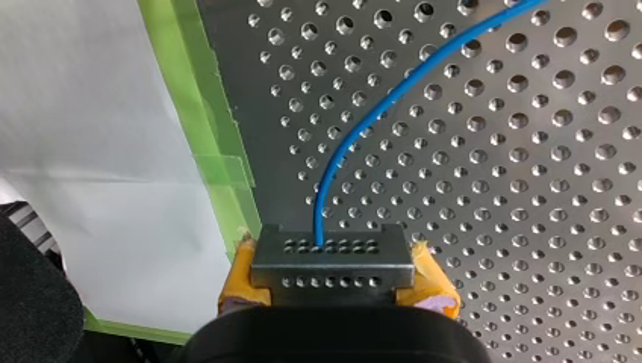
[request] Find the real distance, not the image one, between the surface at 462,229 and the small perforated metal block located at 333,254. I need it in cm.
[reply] 19.1 centimeters
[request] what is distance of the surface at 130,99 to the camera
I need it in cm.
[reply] 31.8 centimeters
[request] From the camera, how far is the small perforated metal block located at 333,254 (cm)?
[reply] 11.6 centimeters
